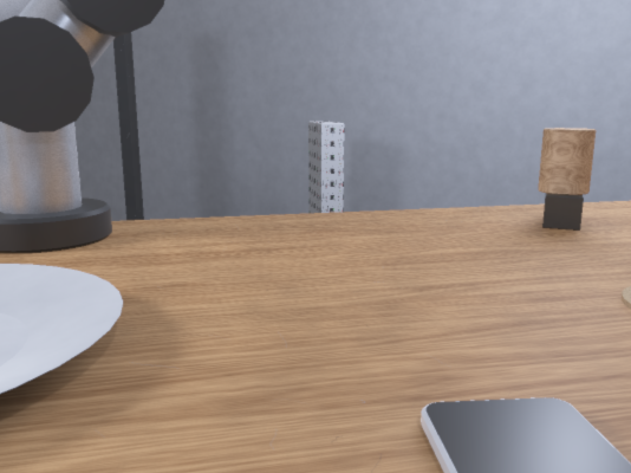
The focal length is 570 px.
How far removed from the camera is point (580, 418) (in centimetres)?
25.6

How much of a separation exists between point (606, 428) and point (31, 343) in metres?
0.314

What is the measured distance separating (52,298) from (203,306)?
0.342ft

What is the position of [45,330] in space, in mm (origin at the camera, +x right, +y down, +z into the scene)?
(-168, 58, 356)

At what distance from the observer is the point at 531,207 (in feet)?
2.702

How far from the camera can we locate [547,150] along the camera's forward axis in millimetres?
686

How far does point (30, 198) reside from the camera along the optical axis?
58.0 centimetres

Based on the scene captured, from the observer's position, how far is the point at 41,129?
0.556 metres

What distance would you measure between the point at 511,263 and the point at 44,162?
46.9 centimetres

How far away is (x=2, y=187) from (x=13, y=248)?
69 mm

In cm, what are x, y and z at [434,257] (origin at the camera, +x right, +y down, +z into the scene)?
(11.5, 2.0, 55.6)

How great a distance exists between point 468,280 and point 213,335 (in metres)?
0.227

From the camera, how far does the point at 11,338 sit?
13.83 inches

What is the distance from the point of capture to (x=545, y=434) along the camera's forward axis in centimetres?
24.3

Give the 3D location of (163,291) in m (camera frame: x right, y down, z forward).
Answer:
(-0.120, 0.043, 0.453)

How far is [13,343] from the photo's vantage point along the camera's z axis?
1.130 feet

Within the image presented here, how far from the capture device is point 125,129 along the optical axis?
2.395 m
